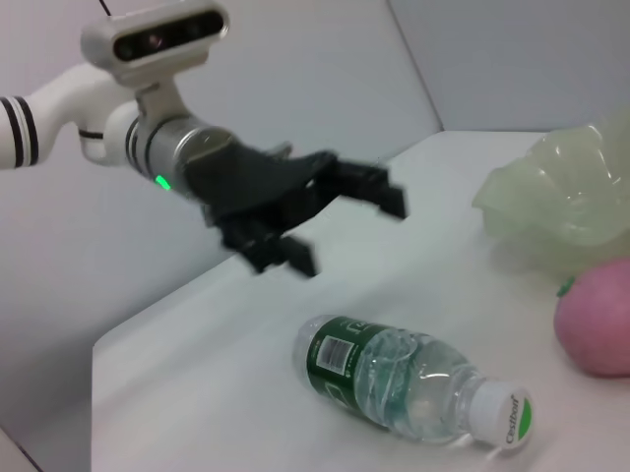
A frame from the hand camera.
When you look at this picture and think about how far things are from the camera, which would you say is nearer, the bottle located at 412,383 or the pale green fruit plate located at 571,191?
The bottle.

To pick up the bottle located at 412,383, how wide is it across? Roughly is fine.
6 centimetres.

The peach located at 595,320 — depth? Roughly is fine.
32 centimetres.

